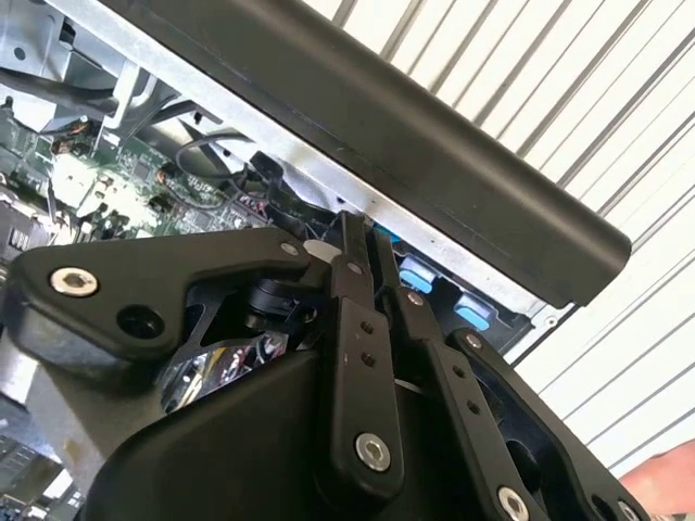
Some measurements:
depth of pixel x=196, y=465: 0.059 m
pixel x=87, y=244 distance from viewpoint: 0.079 m
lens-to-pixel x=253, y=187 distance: 0.326 m
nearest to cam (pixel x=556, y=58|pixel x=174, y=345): Pixel x=174, y=345
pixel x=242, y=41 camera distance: 0.148 m
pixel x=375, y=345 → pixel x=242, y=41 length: 0.117 m
